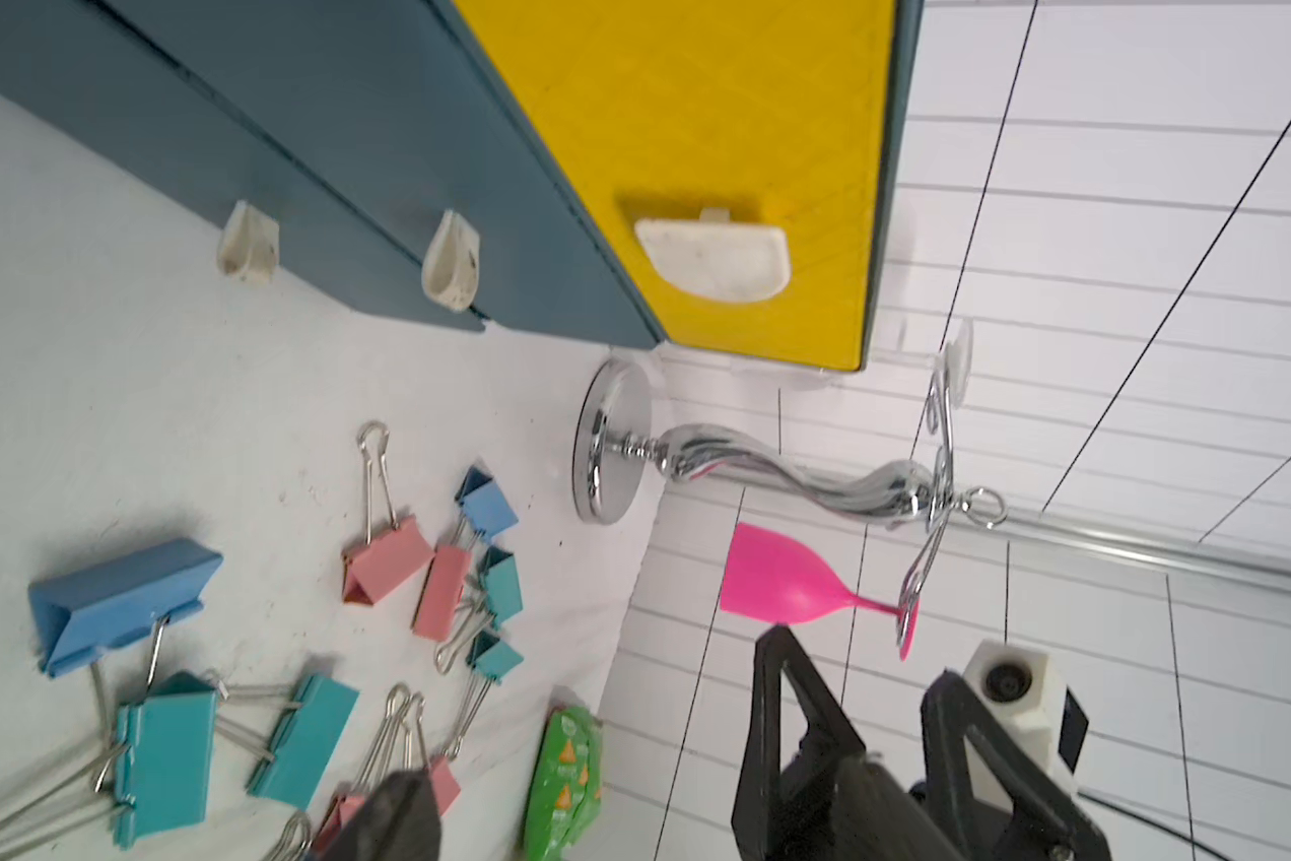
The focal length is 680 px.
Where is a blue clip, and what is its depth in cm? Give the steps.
Location: (99, 607)
Endpoints: (115, 559), (141, 640)
Apparent size = sqrt((141 - 115)^2 + (640 - 559)^2) = 85 px
Actual size ≈ 2.7 cm
Depth = focal length * actual size / apparent size = 680 * 2.7 / 85 = 21.6 cm
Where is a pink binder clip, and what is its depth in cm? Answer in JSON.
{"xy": [391, 551], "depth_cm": 35.9}
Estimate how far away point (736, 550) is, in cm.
65.3
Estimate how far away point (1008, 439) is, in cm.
75.2
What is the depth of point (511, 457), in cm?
49.2
